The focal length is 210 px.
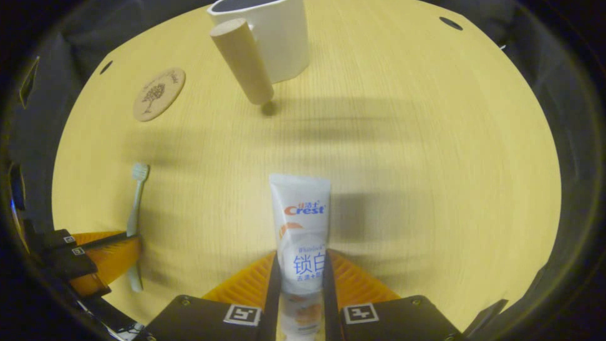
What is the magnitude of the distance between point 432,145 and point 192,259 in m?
0.244

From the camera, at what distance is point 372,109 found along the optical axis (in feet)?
0.526

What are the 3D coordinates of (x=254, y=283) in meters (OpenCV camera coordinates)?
(-0.028, 0.074, 0.096)

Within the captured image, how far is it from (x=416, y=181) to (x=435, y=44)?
230 mm

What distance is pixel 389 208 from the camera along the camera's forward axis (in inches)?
5.57

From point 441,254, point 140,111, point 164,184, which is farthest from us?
point 140,111

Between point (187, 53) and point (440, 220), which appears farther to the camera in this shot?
point (187, 53)

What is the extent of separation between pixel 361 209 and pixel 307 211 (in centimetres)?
4.6

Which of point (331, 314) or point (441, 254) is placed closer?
point (331, 314)

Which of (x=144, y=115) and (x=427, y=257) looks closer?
(x=427, y=257)

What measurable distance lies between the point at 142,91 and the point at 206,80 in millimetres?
119

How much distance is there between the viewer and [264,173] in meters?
0.157

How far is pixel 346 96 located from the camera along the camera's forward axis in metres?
0.165

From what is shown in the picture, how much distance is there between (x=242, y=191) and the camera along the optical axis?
156 mm

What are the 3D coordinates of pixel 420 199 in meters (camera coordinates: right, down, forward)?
(0.094, 0.027, 0.140)

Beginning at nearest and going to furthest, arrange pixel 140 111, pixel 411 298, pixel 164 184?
pixel 411 298, pixel 164 184, pixel 140 111

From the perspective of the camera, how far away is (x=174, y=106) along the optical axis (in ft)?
0.603

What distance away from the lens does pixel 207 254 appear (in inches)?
5.75

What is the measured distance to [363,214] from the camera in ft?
0.468

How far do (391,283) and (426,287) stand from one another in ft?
0.129

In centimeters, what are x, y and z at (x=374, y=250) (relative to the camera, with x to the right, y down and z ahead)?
(5.5, 7.0, 13.5)

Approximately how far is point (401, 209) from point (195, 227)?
0.567 ft

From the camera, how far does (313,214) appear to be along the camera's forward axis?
12.4 cm
